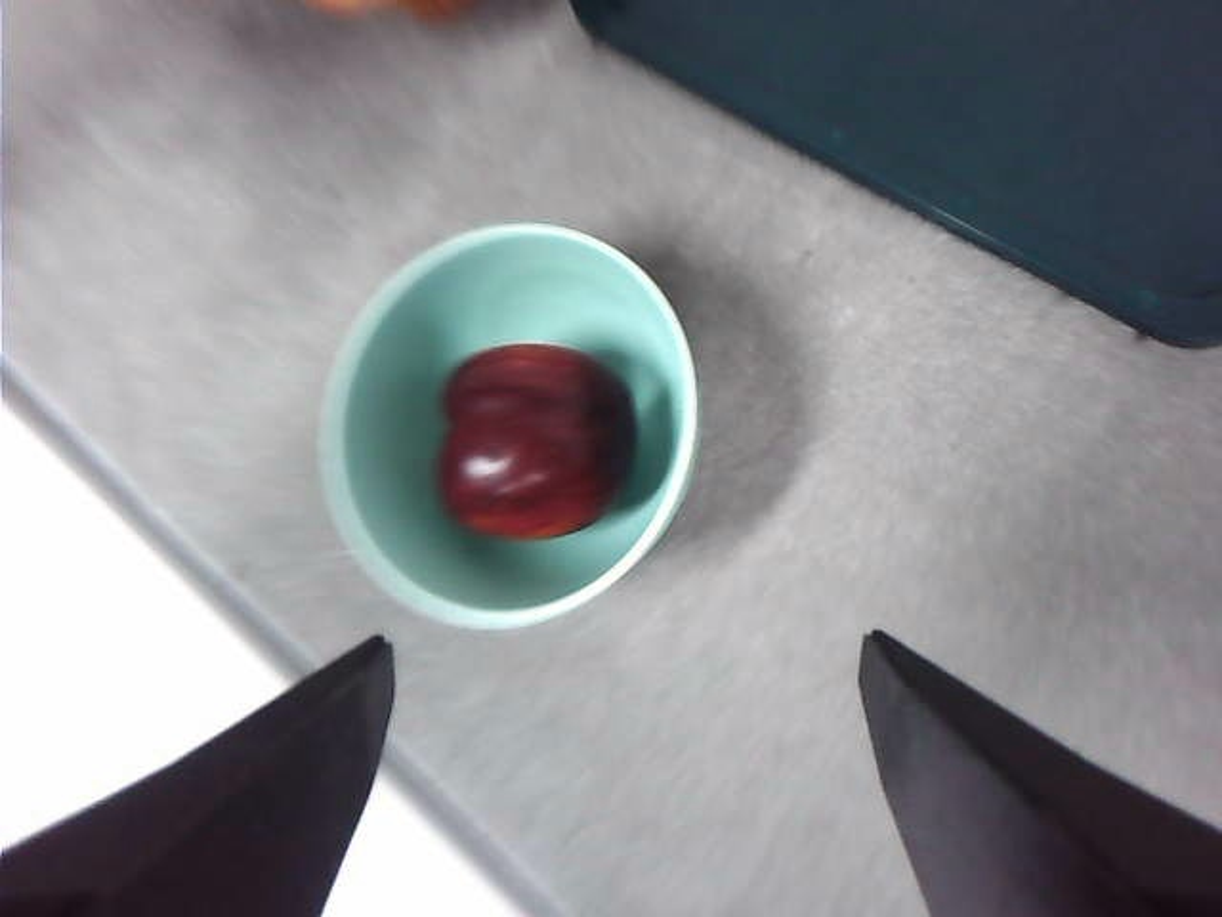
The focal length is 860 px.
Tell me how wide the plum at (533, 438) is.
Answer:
5.7 cm
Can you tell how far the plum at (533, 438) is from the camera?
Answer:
25.7 cm
